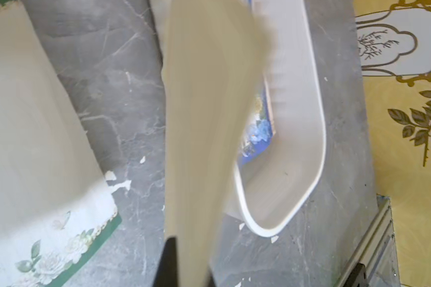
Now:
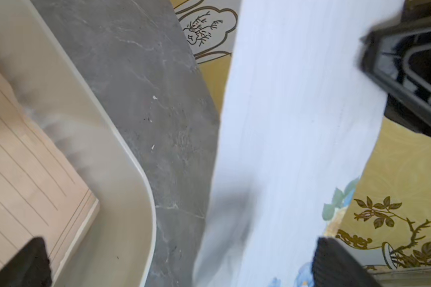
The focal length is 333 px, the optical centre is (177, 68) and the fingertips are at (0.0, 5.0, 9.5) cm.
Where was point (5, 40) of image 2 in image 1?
out of view
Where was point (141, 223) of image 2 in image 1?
[313, 154]
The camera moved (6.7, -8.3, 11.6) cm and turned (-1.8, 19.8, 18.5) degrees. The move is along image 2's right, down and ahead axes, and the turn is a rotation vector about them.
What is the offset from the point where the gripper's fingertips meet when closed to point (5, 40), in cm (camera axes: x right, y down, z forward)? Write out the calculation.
Match in image 1: out of view, so can't triangulate
Depth: about 24.5 cm
Right of the camera: about -12.7 cm
Down from the camera: about -1.9 cm
Offset = (right, down, depth) - fingertips = (-12.7, -1.9, 24.5) - (0.0, 5.0, 9.5) = (-12.7, -6.9, 15.0) cm
Between the fingers? no
